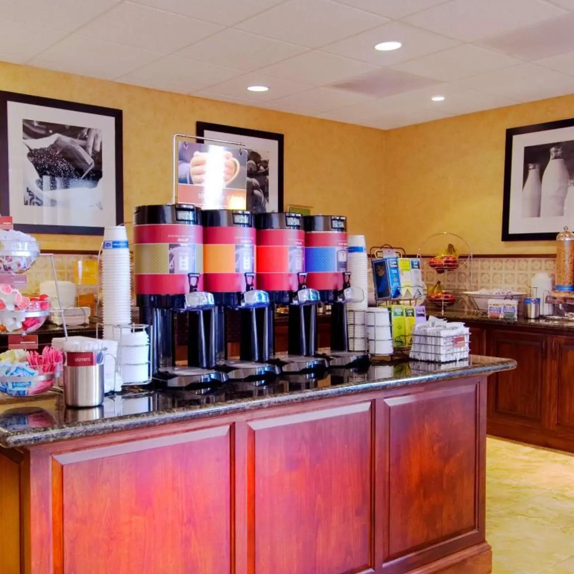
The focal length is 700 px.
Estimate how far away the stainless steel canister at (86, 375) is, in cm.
196.1
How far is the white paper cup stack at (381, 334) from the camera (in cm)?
295.3
